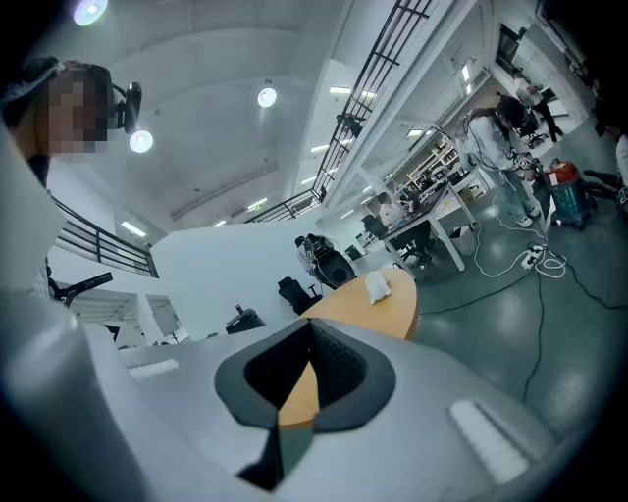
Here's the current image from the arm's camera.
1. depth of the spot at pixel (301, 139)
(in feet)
12.1 feet.
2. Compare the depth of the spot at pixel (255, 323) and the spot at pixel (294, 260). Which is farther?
The spot at pixel (294, 260).
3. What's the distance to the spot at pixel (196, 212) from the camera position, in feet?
13.1 feet.
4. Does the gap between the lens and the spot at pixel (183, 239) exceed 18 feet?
Nope.
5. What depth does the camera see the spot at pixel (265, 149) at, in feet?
12.8 feet.
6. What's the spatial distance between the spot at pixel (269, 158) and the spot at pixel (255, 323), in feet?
15.5 feet.
